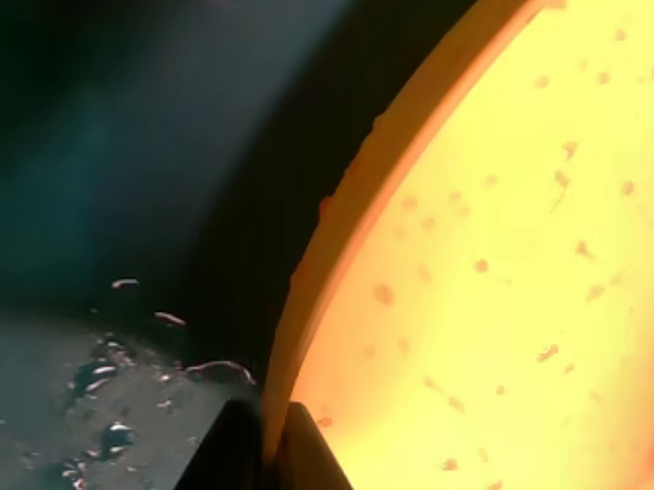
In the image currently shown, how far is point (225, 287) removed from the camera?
0.092 meters

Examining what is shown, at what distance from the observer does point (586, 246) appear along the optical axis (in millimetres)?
111

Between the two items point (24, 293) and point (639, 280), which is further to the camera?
point (639, 280)

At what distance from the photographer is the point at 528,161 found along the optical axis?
0.097 meters

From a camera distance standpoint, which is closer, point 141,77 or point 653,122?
point 141,77

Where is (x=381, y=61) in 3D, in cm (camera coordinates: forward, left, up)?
(8.2, -0.7, 2.4)

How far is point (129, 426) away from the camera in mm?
101

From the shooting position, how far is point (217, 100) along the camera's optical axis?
0.077m

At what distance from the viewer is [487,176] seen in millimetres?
96

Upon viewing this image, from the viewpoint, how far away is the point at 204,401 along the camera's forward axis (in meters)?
0.103

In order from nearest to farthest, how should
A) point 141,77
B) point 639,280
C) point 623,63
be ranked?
point 141,77 → point 623,63 → point 639,280

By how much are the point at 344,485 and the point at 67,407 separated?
48mm

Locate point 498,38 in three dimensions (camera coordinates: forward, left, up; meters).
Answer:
(0.085, -0.022, 0.027)

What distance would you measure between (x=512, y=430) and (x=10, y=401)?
9.3 centimetres

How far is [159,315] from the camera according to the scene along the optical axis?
3.58 inches

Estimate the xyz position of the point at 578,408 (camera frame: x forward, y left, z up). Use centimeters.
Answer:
(13.5, -5.0, -3.3)

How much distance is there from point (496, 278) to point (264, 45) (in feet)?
0.184

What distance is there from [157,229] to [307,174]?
0.022 m

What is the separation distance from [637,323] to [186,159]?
94 mm

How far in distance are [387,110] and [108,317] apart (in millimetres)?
48

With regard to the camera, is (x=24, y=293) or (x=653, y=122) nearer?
(x=24, y=293)

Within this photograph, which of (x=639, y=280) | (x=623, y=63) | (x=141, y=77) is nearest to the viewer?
(x=141, y=77)

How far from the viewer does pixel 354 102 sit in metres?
0.084
